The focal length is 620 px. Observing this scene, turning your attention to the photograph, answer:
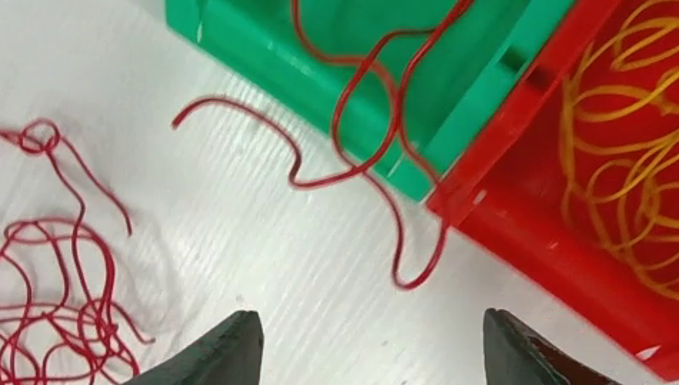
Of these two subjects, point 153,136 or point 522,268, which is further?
point 153,136

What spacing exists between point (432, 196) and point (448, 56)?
6.6cm

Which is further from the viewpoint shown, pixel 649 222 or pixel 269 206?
pixel 269 206

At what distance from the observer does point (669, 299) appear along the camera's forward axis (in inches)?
8.70

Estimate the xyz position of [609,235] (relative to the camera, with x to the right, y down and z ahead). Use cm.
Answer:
(11.1, 1.8, 24.6)

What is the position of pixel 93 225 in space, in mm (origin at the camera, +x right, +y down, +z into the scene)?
(-114, 16, 295)

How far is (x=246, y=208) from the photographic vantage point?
282mm

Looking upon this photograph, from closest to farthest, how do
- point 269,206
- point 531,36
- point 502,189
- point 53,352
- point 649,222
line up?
point 531,36 → point 502,189 → point 649,222 → point 269,206 → point 53,352

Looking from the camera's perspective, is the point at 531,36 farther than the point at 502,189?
No

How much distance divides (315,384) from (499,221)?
0.12 metres

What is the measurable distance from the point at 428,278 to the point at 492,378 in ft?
0.45

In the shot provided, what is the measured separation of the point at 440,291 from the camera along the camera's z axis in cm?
27.1

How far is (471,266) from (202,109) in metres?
0.14

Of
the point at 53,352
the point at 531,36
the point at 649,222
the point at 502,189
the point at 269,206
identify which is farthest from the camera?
the point at 53,352

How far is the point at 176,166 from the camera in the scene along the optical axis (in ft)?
0.94

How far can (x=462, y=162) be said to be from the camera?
0.21 meters

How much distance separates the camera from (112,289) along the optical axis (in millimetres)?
297

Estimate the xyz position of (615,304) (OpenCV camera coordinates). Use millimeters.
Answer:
(103, 42, 222)

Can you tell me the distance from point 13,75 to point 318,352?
0.19 m

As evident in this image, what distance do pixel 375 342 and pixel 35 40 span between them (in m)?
0.20

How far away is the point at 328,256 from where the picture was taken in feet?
0.91

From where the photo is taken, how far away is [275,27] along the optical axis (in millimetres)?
228

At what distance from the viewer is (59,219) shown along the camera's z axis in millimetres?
296
